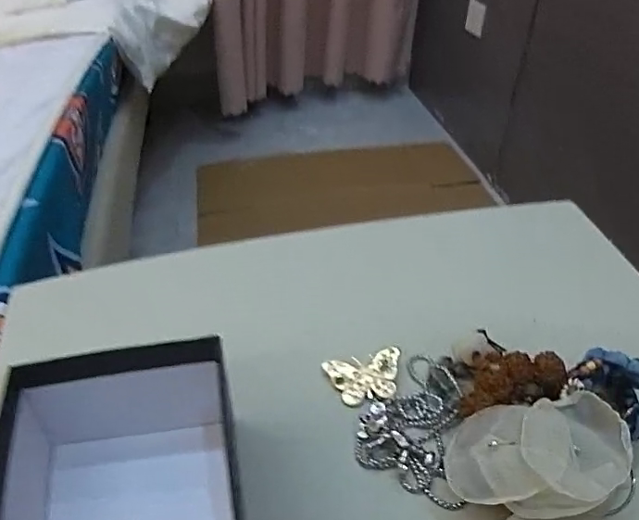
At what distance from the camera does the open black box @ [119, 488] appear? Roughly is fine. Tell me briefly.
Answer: Roughly 247mm.
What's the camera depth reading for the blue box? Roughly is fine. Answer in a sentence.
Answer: This photo doesn't show any blue box.
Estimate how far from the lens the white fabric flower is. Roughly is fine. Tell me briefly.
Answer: 213mm or so.
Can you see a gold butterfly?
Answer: yep
